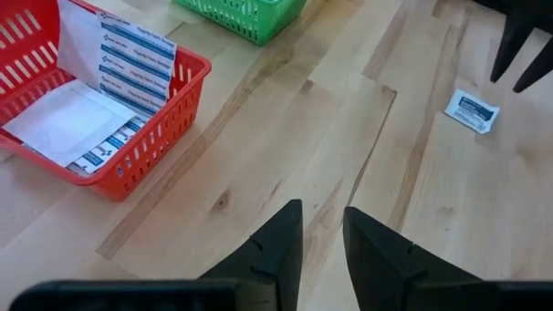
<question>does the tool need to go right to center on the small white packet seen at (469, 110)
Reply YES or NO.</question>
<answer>YES</answer>
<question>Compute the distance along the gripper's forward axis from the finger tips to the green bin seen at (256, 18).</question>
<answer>212mm</answer>
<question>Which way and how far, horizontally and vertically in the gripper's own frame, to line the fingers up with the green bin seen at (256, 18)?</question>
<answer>left 47mm; up 92mm</answer>
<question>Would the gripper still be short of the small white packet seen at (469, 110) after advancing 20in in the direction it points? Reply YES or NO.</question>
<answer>NO</answer>
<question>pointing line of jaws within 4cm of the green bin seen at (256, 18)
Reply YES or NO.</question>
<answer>NO</answer>
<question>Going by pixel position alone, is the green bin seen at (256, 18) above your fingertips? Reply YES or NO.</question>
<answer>YES</answer>
